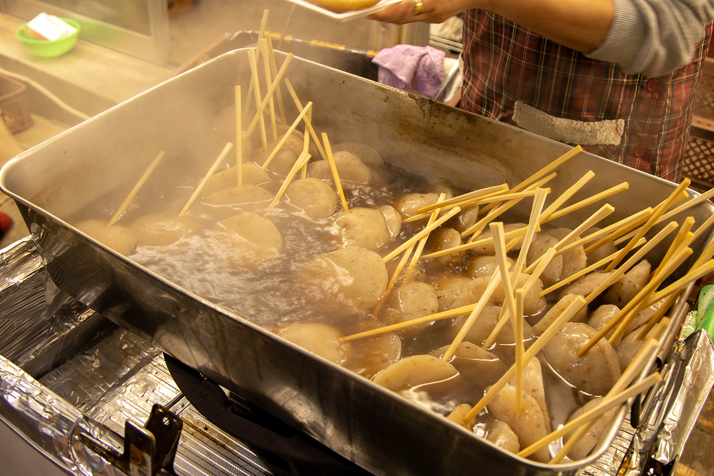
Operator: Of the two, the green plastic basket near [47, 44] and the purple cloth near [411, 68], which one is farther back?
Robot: green plastic basket
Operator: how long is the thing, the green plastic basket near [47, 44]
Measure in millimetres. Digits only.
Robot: 165
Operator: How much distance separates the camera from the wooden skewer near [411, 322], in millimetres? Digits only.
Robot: 681
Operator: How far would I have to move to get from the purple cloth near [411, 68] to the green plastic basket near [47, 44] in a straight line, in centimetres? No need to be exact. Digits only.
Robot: 116
